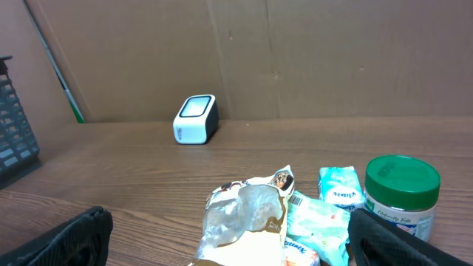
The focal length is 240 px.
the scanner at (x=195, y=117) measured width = 113 mm
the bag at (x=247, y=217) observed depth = 289 mm
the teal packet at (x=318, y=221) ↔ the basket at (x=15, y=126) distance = 704 mm
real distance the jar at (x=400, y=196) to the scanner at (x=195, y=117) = 444 mm
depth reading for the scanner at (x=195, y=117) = 581 mm
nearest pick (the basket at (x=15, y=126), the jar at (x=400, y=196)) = the jar
